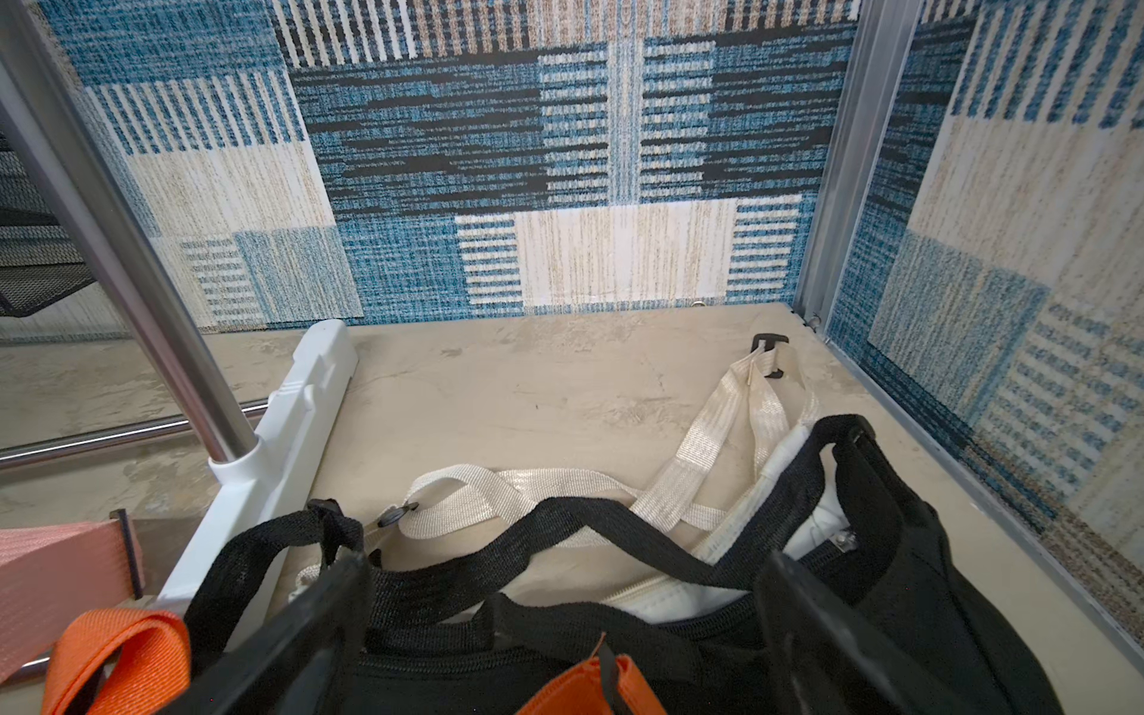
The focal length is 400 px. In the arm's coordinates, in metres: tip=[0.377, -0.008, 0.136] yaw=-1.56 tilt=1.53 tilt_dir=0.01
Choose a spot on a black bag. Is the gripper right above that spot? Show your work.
Black bag: pixel (864, 629)
Spot straight below the gripper: below the image
Offset right in the image: about 0.053 m
Offset up in the image: about -0.019 m, after correcting for the viewing angle (in raw pixels, the point is above the landing spot)
Image right, in the arm's axes = (cos(yaw), sin(yaw)) = (cos(-1.56), sin(-1.56)) = (0.011, -1.000)
Image up, in the arm's axes = (-sin(yaw), cos(yaw)) = (1.000, 0.011)
Move = offset right * image right + offset up * image up = 0.053 * (0.011, -1.000) + (-0.019) * (1.000, 0.011) = (-0.018, -0.053) m
New position = tip + move = (0.377, -0.008) + (-0.018, -0.053) = (0.359, -0.061) m
Length of the move = sqrt((-0.018)^2 + (-0.053)^2) = 0.056 m
Lined up (within 0.02 m)? 0.056 >= 0.02, so no
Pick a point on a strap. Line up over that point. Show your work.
Strap: pixel (149, 678)
Spot straight below the gripper: below the image
Offset right in the image: about -0.158 m
Offset up in the image: about 0.015 m
Image right, in the arm's axes = (cos(yaw), sin(yaw)) = (cos(-1.56), sin(-1.56)) = (0.011, -1.000)
Image up, in the arm's axes = (-sin(yaw), cos(yaw)) = (1.000, 0.011)
Move = offset right * image right + offset up * image up = -0.158 * (0.011, -1.000) + 0.015 * (1.000, 0.011) = (0.013, 0.158) m
New position = tip + move = (0.377, -0.008) + (0.013, 0.158) = (0.390, 0.150) m
Length of the move = sqrt(0.013^2 + 0.158^2) = 0.159 m
Lined up before moving (within 0.02 m)? 0.159 >= 0.02, so no
